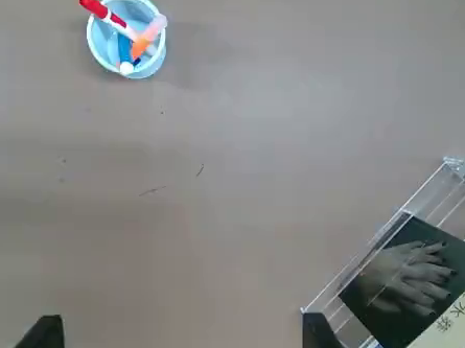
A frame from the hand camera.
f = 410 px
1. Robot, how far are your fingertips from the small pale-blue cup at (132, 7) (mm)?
422 mm
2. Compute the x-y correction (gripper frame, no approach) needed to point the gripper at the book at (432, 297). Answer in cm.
27.4 cm right / 13.0 cm down
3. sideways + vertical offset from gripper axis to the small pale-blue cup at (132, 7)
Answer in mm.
85 mm left / 214 mm up
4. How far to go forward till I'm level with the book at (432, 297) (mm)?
314 mm
